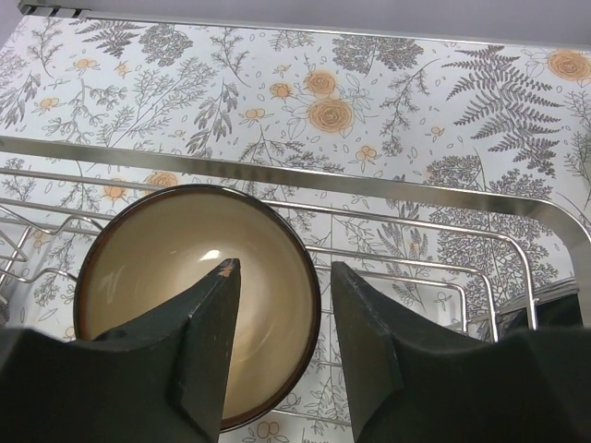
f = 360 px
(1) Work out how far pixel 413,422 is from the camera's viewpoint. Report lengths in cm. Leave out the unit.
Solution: 6
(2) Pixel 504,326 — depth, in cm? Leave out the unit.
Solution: 24
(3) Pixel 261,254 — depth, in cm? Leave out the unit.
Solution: 17
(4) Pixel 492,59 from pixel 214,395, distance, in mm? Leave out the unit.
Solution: 395
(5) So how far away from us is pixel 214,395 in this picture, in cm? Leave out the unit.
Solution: 10
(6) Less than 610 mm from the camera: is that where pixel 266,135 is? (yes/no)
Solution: yes
